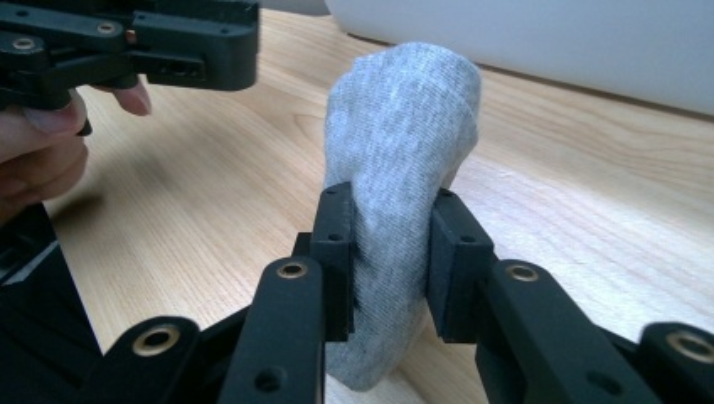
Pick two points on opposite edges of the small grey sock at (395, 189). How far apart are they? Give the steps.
Actual span ~ 7.9 cm
Endpoints: (381, 378), (407, 44)
Span in the image = sqrt((407 - 381)**2 + (378 - 44)**2) = 335 px
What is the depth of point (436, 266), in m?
0.079
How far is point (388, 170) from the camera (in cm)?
7.8
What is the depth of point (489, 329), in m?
0.068
